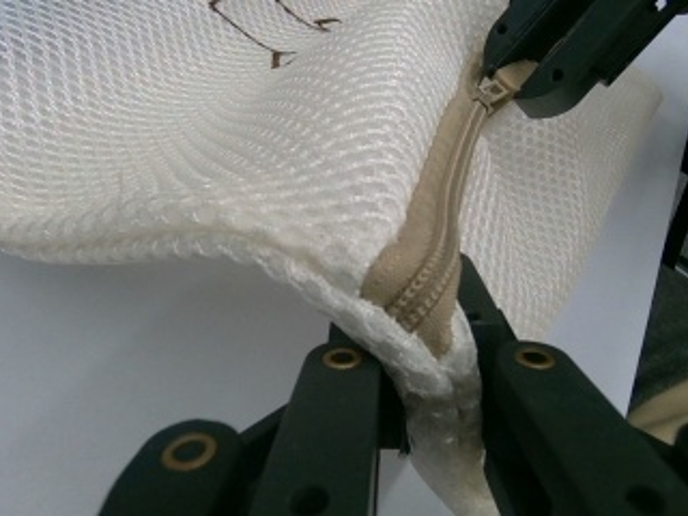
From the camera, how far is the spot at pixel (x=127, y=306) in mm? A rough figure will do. 131 mm.
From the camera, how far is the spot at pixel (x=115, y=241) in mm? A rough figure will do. 88 mm.
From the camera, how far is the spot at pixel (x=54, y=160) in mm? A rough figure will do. 114 mm.
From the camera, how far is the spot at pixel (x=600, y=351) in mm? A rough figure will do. 168 mm.
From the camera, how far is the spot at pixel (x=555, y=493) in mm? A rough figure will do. 50 mm.
